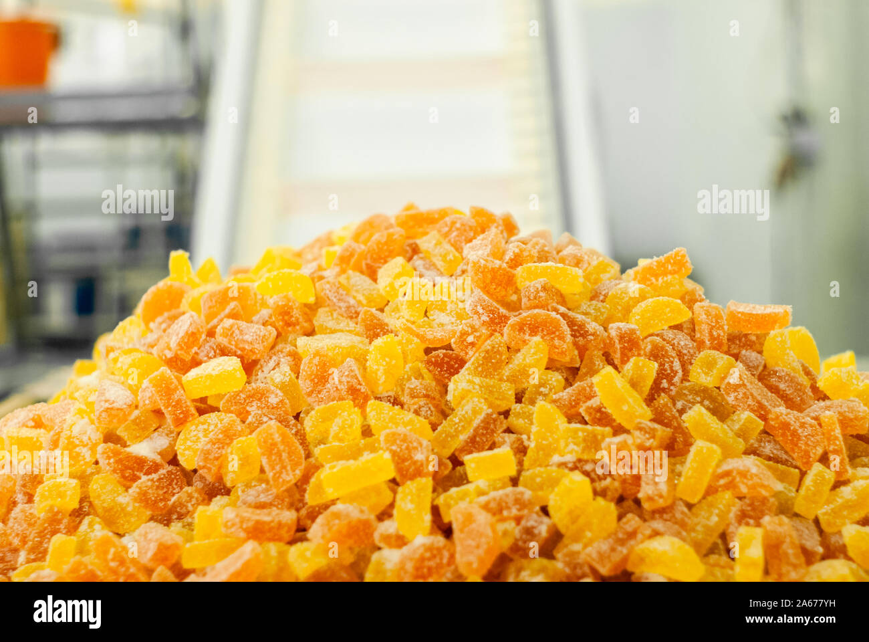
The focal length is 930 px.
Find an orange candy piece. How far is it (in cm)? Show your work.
Pixel: (757, 317)
Edges: (726, 317), (790, 317)
Apparent size = 790 - 726 = 64 px
Physical size ≈ 3.5 cm
Depth = focal length · physical size / apparent size = 930 · 3.5 / 64 = 50.9 cm
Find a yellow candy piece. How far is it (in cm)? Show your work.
Pixel: (666, 560)
Edges: (631, 552), (704, 567)
Apparent size = √((704 - 631)² + (567 - 552)²) = 75 px
Physical size ≈ 3.2 cm
Depth = focal length · physical size / apparent size = 930 · 3.2 / 75 = 39.7 cm
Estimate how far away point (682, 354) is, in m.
0.493
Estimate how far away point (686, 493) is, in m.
0.427
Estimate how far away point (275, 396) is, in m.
0.476
